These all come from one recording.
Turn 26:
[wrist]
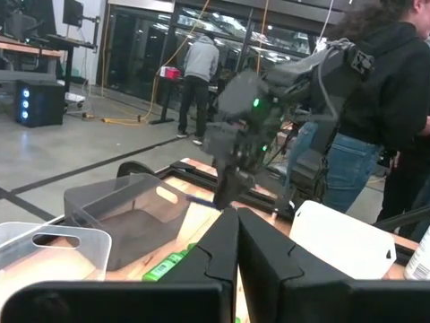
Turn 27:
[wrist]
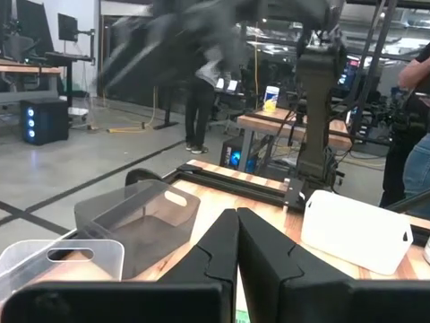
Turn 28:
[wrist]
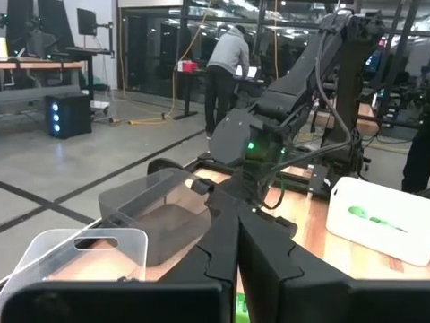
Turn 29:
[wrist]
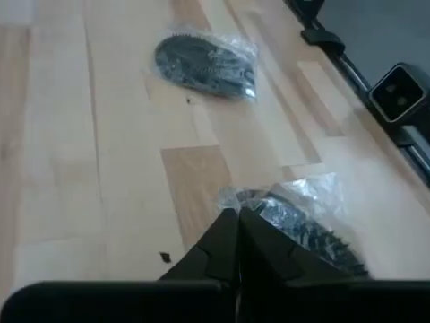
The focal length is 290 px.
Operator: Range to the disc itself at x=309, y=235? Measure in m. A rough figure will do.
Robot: approx. 0.2 meters
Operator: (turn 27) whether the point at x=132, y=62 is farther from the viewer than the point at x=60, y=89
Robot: no
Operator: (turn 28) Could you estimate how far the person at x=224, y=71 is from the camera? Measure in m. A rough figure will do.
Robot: approx. 3.3 meters
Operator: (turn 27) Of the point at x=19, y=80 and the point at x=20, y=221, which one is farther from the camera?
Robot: the point at x=19, y=80
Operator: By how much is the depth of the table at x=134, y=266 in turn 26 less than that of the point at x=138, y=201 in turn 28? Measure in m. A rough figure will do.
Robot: 0.1 meters
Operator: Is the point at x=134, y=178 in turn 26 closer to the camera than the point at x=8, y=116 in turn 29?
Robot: no
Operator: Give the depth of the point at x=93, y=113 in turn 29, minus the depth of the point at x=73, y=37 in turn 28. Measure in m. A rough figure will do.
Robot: -3.5 meters
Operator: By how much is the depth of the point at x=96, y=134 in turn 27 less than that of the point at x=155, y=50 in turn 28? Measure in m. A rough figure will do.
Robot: 1.0 meters
